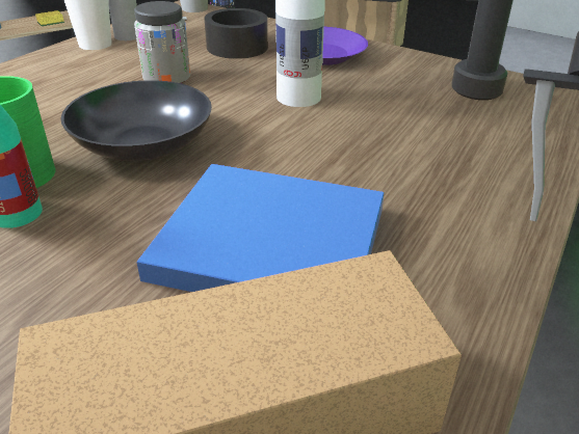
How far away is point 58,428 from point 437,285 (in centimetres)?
30.3

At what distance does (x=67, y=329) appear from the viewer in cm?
33.1

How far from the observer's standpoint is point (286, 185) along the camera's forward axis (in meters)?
0.544

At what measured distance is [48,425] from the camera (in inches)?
11.13

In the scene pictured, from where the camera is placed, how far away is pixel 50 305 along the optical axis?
0.450 metres

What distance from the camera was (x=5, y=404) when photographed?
381 mm

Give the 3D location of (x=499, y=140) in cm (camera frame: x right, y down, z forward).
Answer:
(25.5, -9.3, 66.4)

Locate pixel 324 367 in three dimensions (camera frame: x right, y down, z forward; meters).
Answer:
(0.020, 0.082, 0.309)

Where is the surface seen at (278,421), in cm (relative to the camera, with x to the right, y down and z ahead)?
(-0.6, 10.7, 29.8)

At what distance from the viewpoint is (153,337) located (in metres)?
0.325

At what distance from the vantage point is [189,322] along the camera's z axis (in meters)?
0.335

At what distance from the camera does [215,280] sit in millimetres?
445

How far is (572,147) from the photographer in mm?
652
